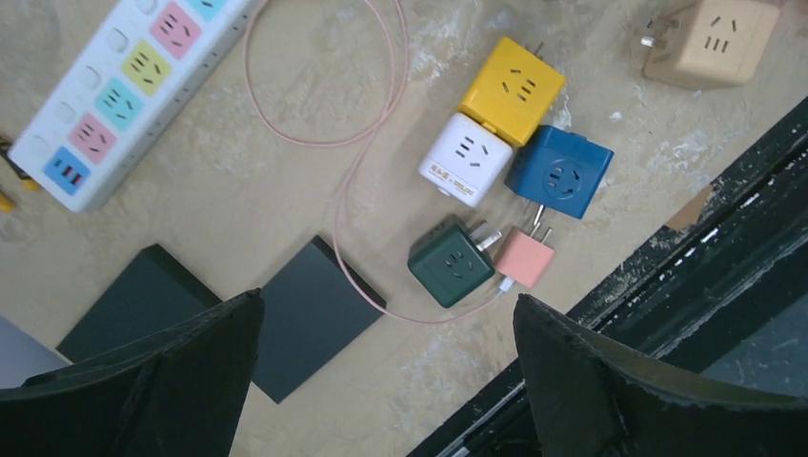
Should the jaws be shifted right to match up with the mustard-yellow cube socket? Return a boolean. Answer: True
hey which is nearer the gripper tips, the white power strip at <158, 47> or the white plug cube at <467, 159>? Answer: Go with the white plug cube.
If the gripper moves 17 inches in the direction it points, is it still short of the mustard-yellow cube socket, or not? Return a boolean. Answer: False
